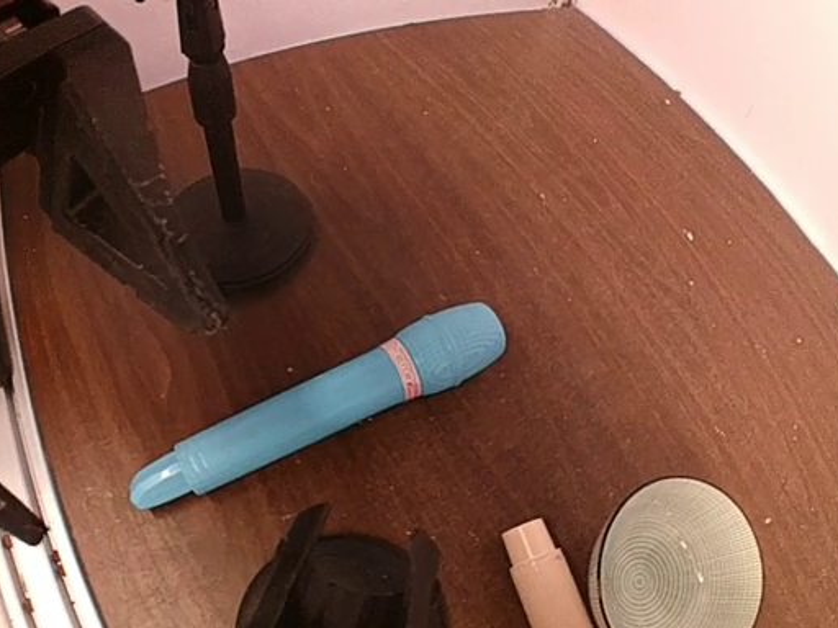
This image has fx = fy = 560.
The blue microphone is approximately 33 mm in width.
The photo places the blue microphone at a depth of 314 mm.
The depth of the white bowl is 290 mm.
